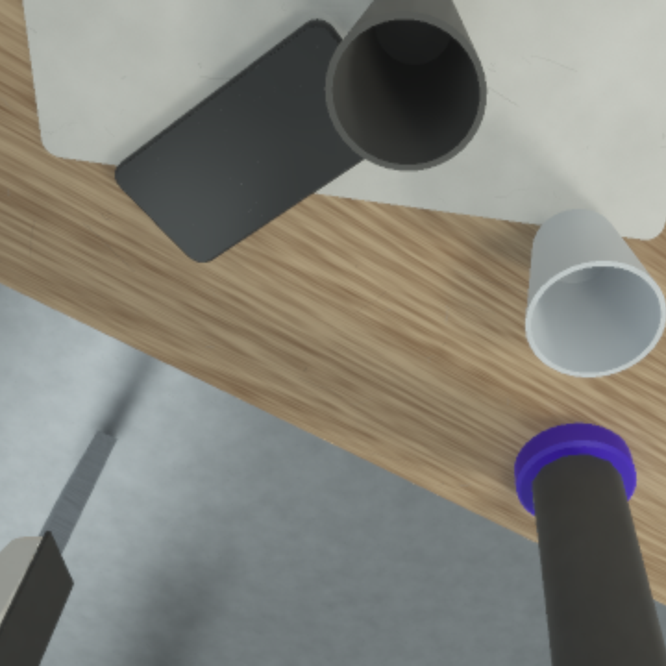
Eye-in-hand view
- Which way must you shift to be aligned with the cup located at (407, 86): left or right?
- left
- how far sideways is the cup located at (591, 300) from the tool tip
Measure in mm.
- 96 mm to the right
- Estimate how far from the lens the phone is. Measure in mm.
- roughly 461 mm
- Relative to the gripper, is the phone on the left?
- yes
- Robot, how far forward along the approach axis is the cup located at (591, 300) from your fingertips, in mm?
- roughly 350 mm
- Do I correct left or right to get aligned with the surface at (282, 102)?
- left
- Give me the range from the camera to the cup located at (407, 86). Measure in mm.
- roughly 416 mm
